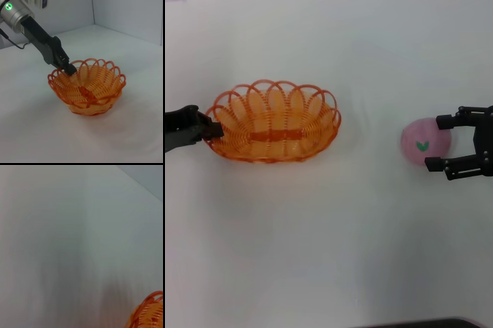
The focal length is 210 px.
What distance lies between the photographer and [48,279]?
0.637 feet

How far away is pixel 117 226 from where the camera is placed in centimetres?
31.0

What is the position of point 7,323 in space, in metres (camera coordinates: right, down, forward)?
(-0.056, 0.058, 0.155)

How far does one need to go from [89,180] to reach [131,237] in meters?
0.11

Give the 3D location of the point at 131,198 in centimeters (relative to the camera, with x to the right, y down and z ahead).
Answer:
(8.9, -8.6, 37.3)

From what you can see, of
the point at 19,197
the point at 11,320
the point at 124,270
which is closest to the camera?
the point at 11,320

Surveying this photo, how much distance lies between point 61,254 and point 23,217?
0.174 ft

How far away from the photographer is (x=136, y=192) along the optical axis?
39.3 cm

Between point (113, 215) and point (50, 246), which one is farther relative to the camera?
point (113, 215)

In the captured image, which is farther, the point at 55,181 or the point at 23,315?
the point at 55,181

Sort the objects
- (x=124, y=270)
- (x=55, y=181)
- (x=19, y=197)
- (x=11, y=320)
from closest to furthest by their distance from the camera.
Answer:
(x=11, y=320), (x=19, y=197), (x=55, y=181), (x=124, y=270)

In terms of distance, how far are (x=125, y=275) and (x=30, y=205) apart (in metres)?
0.16

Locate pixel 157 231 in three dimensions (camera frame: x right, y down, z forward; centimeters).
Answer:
(14.5, -2.8, 40.3)

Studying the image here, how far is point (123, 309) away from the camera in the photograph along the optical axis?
0.848 feet

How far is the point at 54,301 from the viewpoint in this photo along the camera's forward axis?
0.628ft

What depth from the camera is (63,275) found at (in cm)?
20.8

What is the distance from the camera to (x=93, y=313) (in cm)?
22.1

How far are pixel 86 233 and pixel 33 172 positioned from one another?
0.299ft

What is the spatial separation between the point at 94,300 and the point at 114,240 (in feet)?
0.33

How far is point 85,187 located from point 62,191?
4.8cm

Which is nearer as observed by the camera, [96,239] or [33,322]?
[33,322]

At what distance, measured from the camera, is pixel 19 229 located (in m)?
0.19

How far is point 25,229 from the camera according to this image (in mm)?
194
